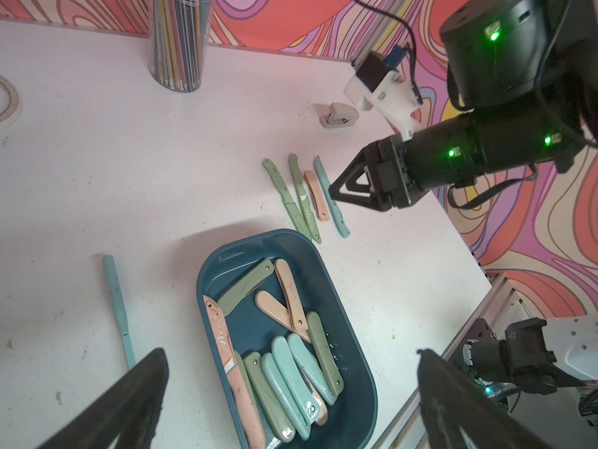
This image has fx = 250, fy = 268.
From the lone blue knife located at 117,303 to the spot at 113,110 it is 26.0 cm.
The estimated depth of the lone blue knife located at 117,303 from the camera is 25.4 cm.
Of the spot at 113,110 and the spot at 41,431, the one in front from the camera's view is the spot at 41,431.
